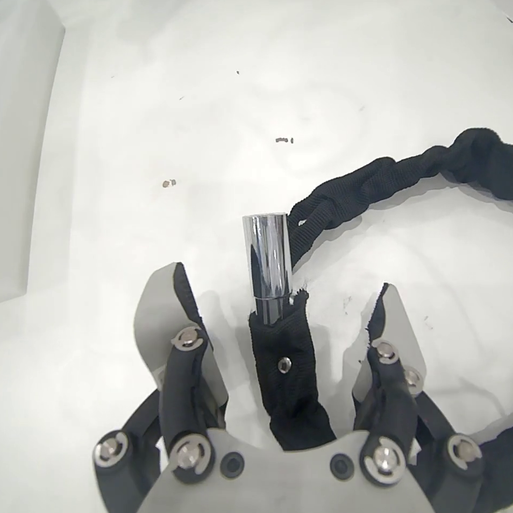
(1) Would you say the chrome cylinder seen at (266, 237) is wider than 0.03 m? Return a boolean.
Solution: False
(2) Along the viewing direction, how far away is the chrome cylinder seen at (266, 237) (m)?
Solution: The camera is 0.107 m from the chrome cylinder seen at (266, 237).
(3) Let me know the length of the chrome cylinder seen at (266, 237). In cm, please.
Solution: I make the chrome cylinder seen at (266, 237) about 4.6 cm.
